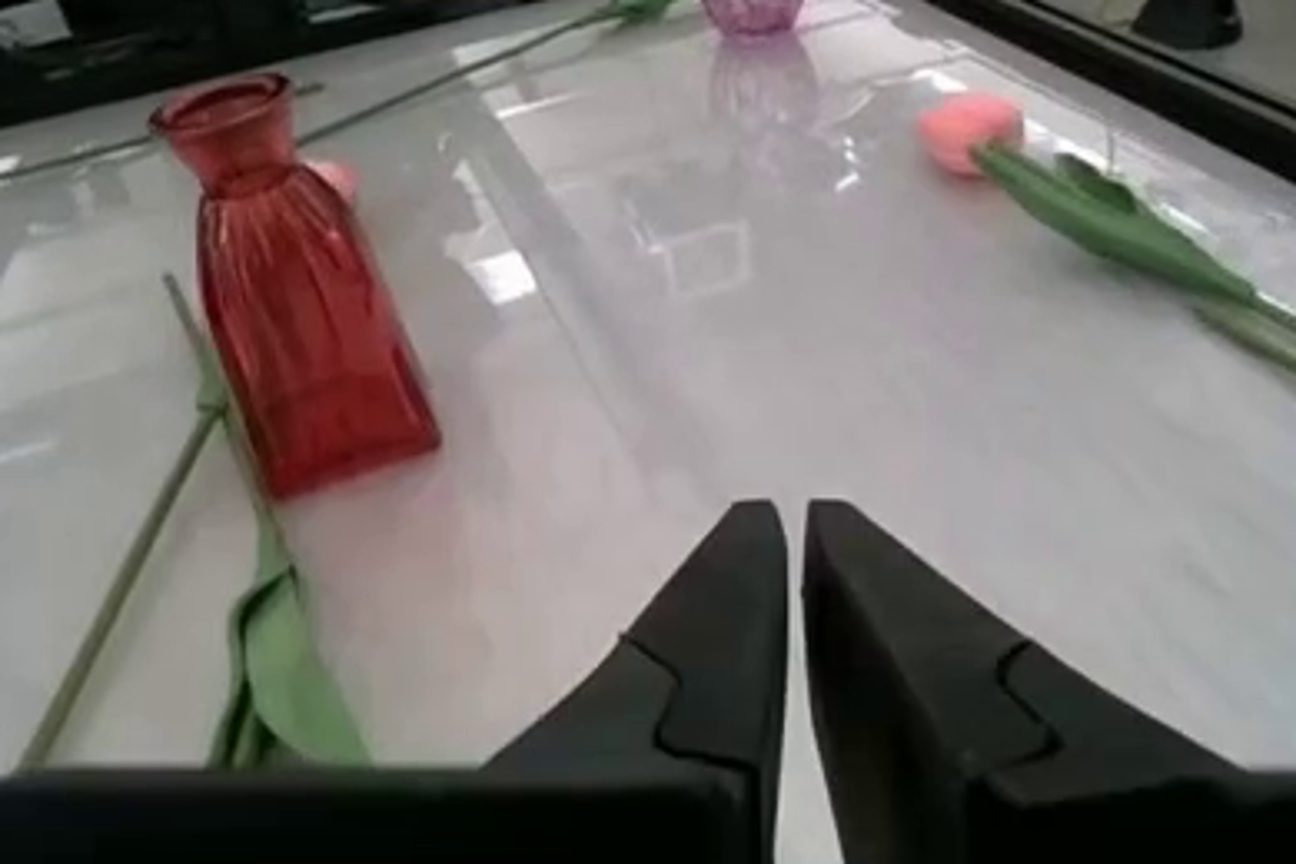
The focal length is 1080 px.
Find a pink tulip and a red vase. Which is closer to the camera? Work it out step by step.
Pink tulip: at (978, 117), depth ≈ 41.5 cm
Red vase: at (314, 343), depth ≈ 29.8 cm
Compare the depths: 29.8 < 41.5
Answer: red vase
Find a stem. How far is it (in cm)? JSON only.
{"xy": [1244, 327], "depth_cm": 32.1}
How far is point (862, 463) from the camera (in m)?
0.294
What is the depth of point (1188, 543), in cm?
25.6
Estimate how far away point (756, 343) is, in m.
0.348
